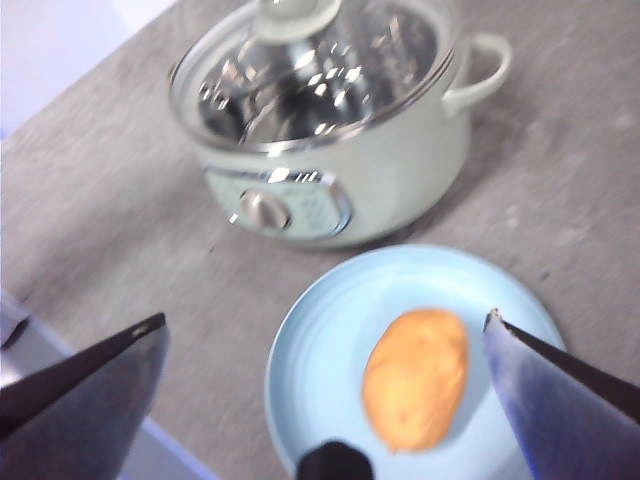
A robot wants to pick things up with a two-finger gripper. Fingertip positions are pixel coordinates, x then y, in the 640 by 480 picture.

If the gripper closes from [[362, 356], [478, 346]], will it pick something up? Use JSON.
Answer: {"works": true}

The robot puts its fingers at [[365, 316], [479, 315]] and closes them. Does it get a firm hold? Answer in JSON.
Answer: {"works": false, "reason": "slips"}

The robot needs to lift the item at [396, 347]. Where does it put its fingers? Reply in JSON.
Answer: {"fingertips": [[355, 368], [484, 397]]}

